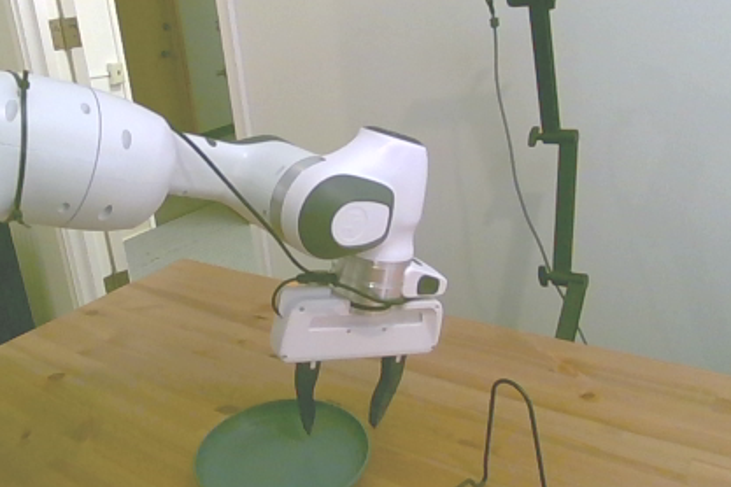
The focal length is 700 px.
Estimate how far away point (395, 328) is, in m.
0.769
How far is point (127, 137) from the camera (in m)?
0.501
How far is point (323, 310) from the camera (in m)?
0.728
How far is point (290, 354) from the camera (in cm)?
72.8
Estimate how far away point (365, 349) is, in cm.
76.1
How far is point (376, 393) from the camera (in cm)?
81.3
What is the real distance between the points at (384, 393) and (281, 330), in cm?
16.4
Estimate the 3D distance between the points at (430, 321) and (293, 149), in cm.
25.6
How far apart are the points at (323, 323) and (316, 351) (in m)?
0.031
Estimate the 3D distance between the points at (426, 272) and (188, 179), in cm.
28.0
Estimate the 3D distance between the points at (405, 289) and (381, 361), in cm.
12.1
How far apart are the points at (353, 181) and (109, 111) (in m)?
0.245
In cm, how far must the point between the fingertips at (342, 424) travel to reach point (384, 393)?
6.1
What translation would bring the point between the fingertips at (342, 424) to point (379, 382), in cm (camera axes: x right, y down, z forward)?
4.3, -4.7, 0.5
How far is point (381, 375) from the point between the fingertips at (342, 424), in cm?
7.2
